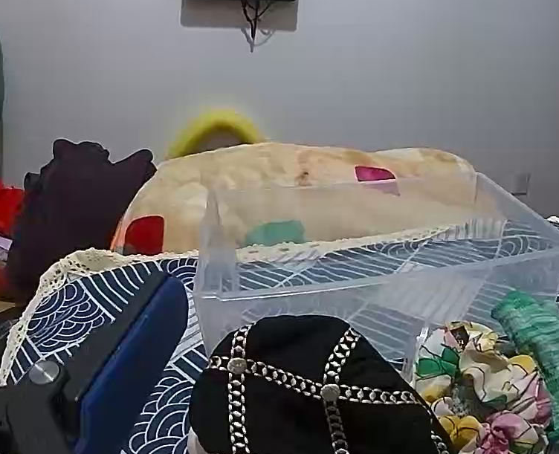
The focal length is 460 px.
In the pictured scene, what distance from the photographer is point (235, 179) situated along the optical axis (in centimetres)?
83.3

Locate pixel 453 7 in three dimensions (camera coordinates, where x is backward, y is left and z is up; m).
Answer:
(-1.465, -0.628, 0.811)

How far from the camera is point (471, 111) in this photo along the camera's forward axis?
1643 millimetres

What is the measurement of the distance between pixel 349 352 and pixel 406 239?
25.8cm

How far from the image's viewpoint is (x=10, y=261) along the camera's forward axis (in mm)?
702

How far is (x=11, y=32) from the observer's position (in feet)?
4.629

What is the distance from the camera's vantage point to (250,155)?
899mm

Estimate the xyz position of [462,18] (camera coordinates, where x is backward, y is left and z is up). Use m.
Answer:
(-1.485, -0.674, 0.780)

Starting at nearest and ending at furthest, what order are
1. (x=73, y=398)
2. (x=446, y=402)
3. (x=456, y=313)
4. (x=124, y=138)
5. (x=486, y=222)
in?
(x=73, y=398)
(x=446, y=402)
(x=456, y=313)
(x=486, y=222)
(x=124, y=138)

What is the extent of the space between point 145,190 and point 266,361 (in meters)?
0.648

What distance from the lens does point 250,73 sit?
1544 millimetres

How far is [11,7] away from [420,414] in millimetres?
1832

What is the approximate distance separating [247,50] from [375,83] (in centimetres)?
48.2

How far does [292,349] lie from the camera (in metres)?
0.207

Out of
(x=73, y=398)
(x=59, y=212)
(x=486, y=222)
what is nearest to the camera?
(x=73, y=398)

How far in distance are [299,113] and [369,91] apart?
26.8cm

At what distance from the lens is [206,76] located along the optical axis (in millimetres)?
1539

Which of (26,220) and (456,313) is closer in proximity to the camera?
(456,313)

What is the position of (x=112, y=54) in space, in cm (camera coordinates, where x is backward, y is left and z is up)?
(-148.4, 62.4, 57.9)

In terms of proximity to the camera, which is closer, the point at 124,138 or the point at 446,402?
the point at 446,402

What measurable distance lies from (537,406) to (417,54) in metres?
1.574

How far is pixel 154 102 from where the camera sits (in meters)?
1.566

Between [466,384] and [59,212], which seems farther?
[59,212]
